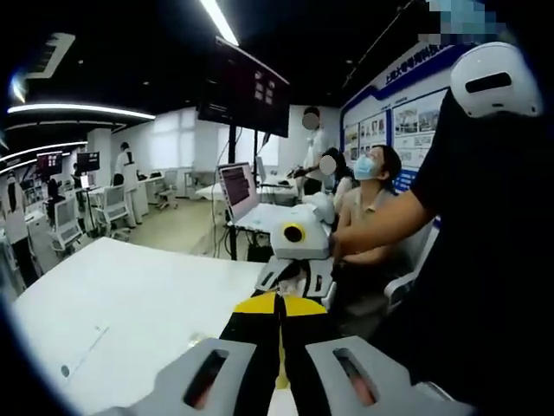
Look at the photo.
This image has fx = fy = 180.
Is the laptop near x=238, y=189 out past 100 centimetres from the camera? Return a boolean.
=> false
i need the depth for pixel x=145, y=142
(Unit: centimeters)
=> about 434.5 centimetres
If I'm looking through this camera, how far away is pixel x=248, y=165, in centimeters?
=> about 100.1 centimetres
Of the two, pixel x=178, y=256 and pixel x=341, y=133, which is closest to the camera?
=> pixel x=178, y=256
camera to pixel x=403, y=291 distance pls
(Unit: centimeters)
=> about 68.4 centimetres
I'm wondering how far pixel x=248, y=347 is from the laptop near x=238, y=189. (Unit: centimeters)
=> about 81.2 centimetres
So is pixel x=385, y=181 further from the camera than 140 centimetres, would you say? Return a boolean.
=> false
